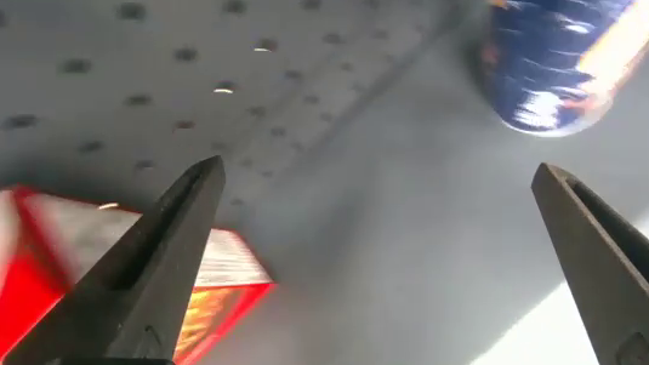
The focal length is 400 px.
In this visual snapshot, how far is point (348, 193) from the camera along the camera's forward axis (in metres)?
0.236

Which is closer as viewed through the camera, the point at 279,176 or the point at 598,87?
the point at 598,87

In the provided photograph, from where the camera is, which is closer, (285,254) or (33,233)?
(33,233)

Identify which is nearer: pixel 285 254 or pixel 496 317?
pixel 496 317

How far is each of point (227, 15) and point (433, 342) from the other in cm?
18.0

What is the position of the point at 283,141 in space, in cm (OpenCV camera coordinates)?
(-2.2, -2.2, 21.9)

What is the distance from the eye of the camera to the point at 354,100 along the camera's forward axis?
0.765 feet

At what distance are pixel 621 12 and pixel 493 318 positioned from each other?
0.477ft

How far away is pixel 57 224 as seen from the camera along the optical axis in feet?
0.432

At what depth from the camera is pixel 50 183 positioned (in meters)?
0.148

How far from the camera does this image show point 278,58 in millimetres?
171

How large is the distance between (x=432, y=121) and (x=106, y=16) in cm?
16.9

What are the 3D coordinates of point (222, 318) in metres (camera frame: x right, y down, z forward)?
(-0.054, 0.073, 0.213)

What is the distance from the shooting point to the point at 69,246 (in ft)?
0.420

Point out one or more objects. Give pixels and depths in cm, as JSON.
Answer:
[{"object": "red box", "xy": [32, 275], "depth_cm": 11.2}]

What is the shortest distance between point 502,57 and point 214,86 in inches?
4.92

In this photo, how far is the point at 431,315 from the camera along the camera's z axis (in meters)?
0.207

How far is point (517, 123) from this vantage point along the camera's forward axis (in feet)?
0.685
